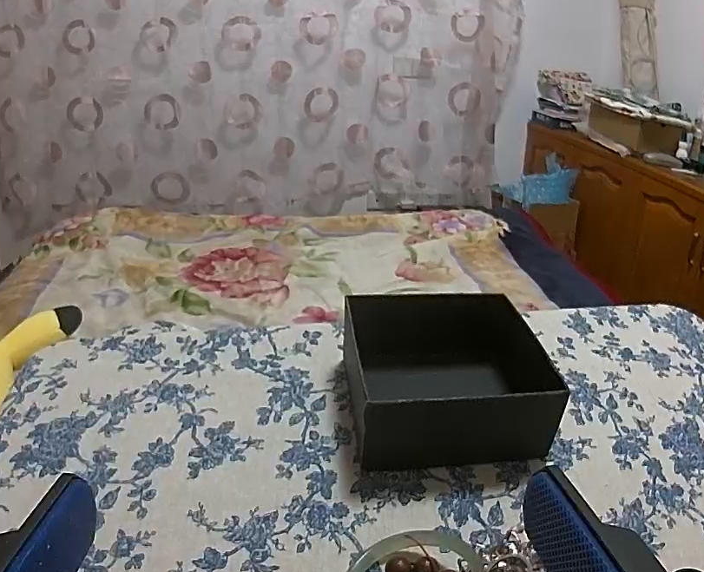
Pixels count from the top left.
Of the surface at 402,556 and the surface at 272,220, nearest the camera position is the surface at 402,556.
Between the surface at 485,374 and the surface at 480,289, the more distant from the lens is the surface at 480,289.
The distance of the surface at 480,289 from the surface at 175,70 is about 4.9 feet.
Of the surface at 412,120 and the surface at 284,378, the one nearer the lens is the surface at 284,378.
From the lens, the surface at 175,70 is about 6.3 feet away.
